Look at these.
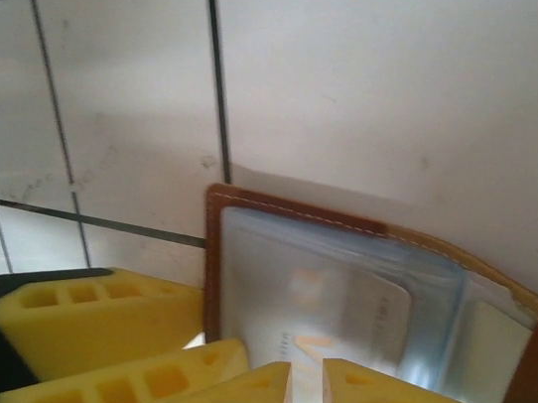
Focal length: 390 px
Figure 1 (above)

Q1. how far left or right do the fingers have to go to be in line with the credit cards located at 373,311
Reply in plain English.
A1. Close to 0.017 m to the right.

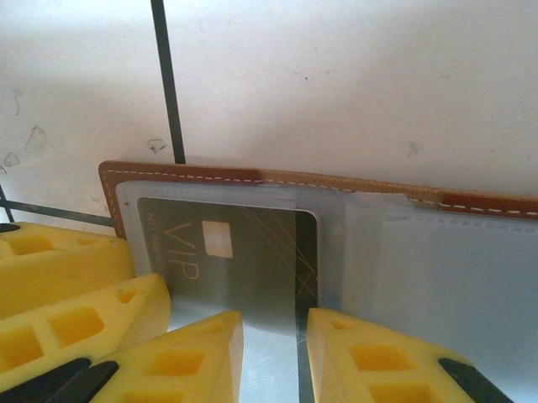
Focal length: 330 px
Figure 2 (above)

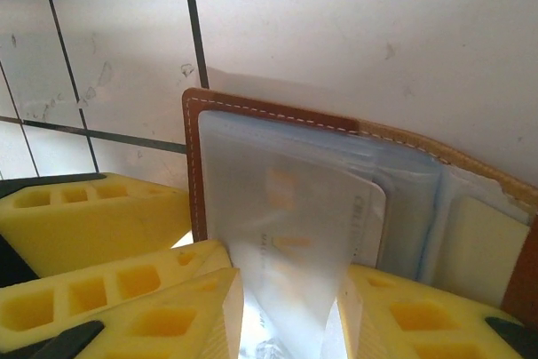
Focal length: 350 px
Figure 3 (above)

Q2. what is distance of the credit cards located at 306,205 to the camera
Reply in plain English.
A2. About 0.091 m from the camera.

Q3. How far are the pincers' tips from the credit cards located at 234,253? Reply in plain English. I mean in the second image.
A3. Around 0.024 m to the credit cards located at 234,253.

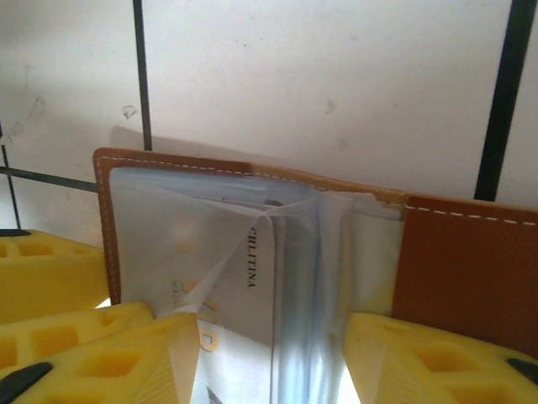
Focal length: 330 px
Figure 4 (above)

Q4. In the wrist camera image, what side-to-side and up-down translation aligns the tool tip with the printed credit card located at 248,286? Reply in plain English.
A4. 0.008 m to the left and 0.013 m up, roughly.

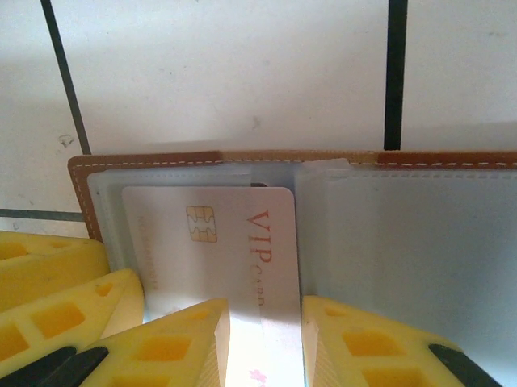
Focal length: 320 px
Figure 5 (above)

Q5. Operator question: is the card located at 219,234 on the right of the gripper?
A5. no

